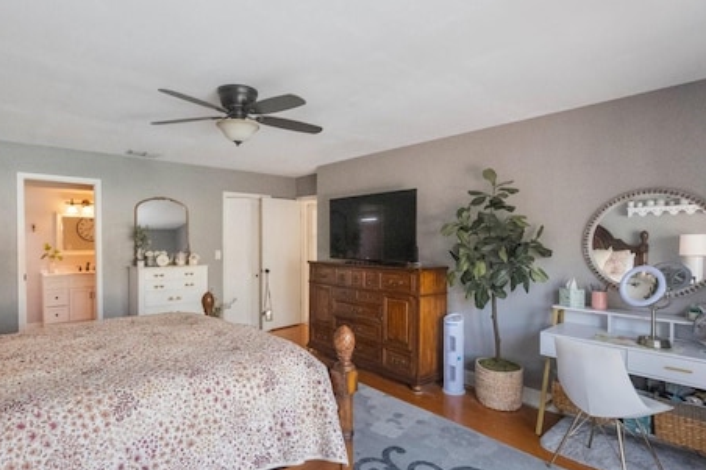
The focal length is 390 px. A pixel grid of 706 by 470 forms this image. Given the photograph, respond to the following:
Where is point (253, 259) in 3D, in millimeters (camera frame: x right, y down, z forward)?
(-1494, 374, 5505)

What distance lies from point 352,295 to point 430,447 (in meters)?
1.76

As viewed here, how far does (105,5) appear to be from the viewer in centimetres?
153

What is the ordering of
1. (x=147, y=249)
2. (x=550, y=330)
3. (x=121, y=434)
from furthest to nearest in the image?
(x=147, y=249) > (x=550, y=330) > (x=121, y=434)

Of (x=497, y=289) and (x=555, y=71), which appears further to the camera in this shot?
(x=497, y=289)

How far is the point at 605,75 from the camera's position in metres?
2.58

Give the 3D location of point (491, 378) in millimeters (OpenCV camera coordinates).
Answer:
(1086, 1171, 3254)

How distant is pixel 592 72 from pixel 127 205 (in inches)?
176

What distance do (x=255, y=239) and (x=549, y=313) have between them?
379 centimetres

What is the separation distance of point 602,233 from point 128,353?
326cm

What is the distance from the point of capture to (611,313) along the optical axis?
2900 millimetres

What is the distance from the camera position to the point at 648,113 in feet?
9.61

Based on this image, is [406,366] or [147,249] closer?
[406,366]

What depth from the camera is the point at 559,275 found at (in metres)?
3.29

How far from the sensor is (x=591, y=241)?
10.3 ft

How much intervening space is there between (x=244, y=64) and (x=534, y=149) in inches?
97.5

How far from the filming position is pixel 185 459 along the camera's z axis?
141cm

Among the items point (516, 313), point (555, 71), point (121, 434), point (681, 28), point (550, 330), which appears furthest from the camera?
point (516, 313)

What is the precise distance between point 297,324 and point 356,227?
2354mm

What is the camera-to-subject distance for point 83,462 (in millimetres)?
1181

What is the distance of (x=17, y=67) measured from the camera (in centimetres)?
200

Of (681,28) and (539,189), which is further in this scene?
(539,189)

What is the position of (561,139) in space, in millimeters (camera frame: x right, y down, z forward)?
(1609, -746, 3295)
